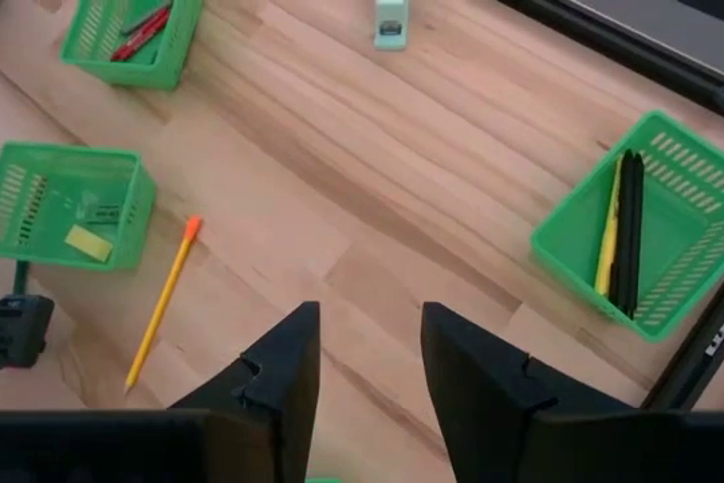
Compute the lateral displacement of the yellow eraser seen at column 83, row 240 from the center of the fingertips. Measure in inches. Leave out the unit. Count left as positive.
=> +10.4
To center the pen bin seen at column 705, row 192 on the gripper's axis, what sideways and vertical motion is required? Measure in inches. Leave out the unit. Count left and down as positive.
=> -11.7, +1.1
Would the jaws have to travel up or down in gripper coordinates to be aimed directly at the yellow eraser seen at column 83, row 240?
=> down
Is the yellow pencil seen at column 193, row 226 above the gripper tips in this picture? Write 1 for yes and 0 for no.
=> 1
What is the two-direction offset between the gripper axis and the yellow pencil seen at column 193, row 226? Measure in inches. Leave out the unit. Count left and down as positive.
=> +5.8, +3.1
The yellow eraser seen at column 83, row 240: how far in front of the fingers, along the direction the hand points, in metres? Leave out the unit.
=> 0.316
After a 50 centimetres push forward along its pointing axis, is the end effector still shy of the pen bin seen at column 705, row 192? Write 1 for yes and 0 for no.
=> 0
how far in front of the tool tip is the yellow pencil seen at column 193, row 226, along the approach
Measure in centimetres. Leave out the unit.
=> 31.3
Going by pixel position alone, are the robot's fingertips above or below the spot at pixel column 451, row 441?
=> above
